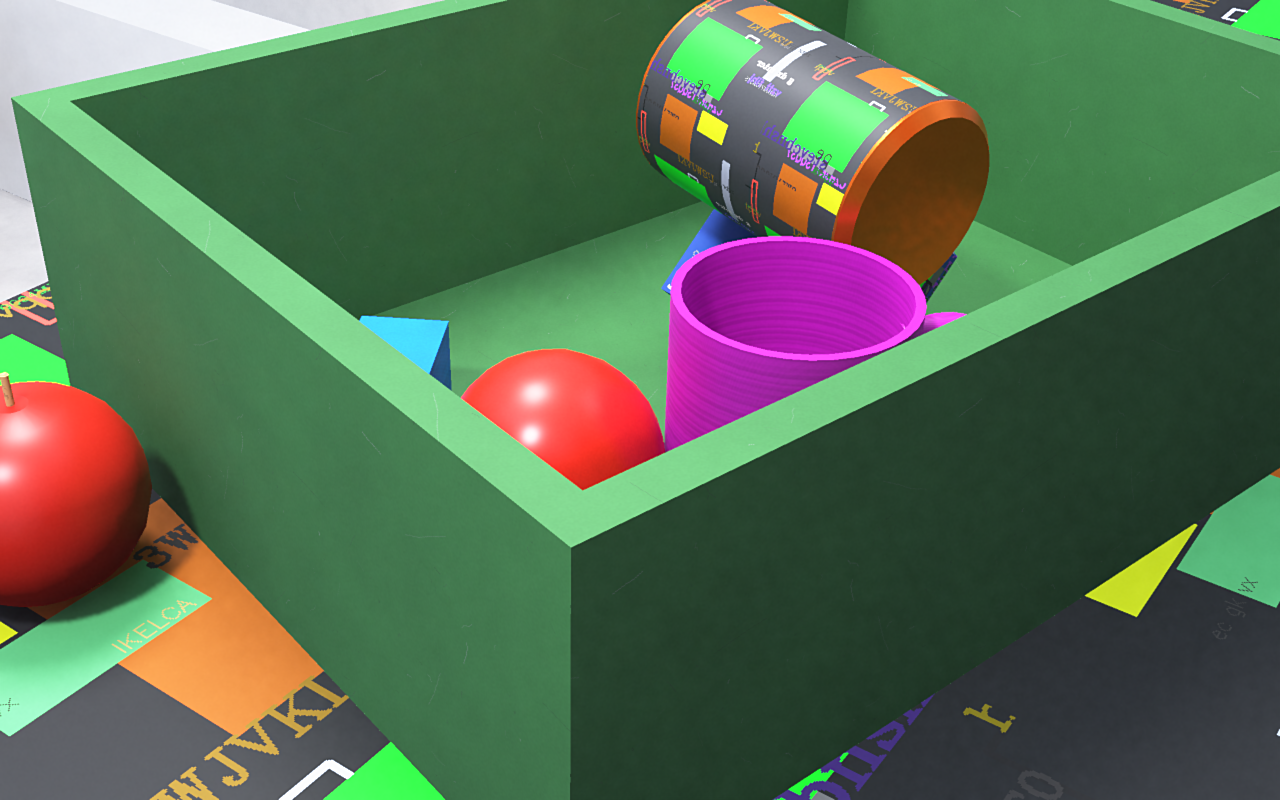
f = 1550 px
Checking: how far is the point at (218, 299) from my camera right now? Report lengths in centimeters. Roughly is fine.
42
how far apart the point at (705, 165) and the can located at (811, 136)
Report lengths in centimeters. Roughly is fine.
5
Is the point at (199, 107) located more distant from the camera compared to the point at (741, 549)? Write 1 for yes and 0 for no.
1
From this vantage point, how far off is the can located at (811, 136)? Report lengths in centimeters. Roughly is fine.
50
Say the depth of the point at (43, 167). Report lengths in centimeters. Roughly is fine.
50
